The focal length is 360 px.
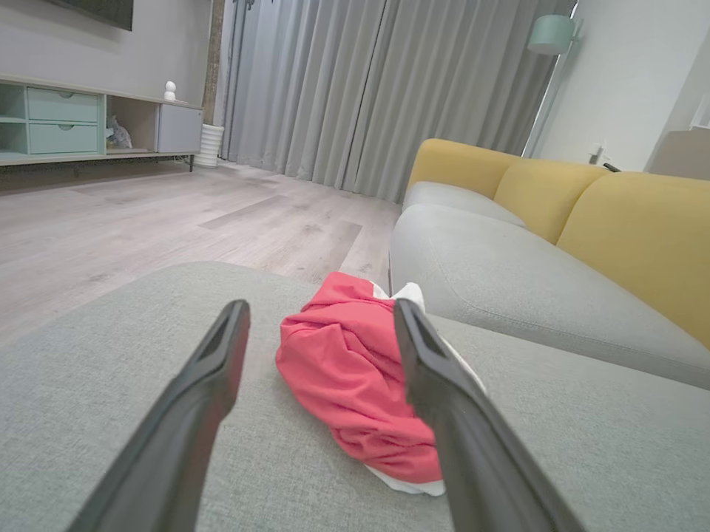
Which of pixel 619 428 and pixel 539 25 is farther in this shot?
pixel 539 25

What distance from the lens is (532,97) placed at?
333.7 cm

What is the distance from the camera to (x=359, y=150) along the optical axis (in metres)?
3.619

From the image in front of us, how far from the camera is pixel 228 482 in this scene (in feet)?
0.621

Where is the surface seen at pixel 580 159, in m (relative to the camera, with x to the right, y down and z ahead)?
(1.367, -0.651, 2.341)

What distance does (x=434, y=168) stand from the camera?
2845 millimetres

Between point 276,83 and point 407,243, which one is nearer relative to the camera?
point 407,243

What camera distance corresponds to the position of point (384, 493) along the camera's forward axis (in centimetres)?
20.7

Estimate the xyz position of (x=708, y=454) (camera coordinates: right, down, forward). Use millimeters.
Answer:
(302, 161, 313)

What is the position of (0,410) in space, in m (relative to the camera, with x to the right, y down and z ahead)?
(-0.223, 0.091, 0.195)

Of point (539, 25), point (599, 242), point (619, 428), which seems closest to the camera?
point (619, 428)

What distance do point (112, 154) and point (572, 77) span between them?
3.185m

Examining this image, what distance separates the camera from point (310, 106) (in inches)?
139.49

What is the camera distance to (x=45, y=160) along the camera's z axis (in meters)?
1.546

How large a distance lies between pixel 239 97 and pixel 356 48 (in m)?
1.217

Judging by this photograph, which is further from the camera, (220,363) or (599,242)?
(599,242)

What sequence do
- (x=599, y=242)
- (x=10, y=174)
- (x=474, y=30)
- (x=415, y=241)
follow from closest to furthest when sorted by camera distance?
(x=415, y=241) < (x=599, y=242) < (x=10, y=174) < (x=474, y=30)

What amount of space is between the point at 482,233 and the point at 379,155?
2.685 metres

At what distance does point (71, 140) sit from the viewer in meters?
1.650

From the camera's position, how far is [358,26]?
10.851 feet

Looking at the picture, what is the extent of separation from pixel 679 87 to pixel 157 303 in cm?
216.7

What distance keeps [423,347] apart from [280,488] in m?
0.162

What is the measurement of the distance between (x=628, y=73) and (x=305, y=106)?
2502mm
